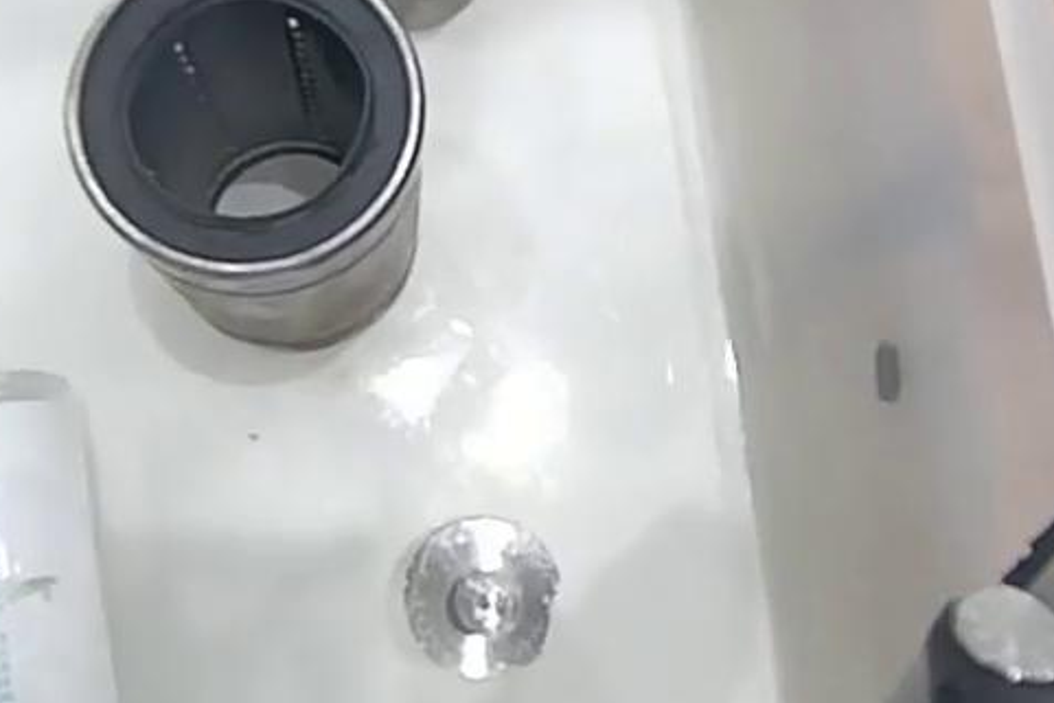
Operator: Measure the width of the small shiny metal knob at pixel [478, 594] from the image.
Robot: 3.0 cm
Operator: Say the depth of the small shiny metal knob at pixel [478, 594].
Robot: 20.8 cm
